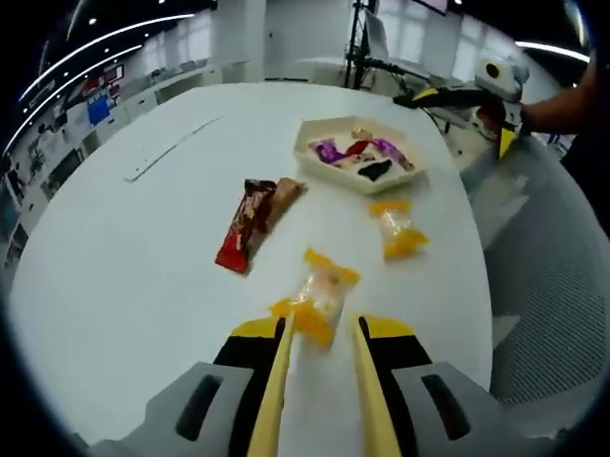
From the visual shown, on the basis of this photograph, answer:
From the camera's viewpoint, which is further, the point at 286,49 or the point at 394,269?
the point at 286,49

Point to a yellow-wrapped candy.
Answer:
(318, 296)

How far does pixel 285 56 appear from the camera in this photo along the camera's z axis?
3385 millimetres

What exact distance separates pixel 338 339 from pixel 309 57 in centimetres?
484.9

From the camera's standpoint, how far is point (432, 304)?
16.1cm

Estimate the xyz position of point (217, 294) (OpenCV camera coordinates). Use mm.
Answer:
(-80, 60, 173)

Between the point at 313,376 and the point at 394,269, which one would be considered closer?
the point at 313,376

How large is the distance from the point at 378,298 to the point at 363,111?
1.653 feet

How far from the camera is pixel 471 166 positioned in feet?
0.97

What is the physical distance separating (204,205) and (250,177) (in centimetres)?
7.5

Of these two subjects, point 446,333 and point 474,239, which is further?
point 474,239

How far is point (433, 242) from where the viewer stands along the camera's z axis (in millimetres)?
209

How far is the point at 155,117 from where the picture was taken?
22.63 inches

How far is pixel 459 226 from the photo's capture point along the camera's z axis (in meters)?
0.22

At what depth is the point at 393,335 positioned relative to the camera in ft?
0.26

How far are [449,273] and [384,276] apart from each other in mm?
79

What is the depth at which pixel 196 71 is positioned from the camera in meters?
2.06

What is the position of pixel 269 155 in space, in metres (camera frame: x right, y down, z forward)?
(-0.058, -0.118, 0.320)

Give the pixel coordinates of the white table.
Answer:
[135,251]
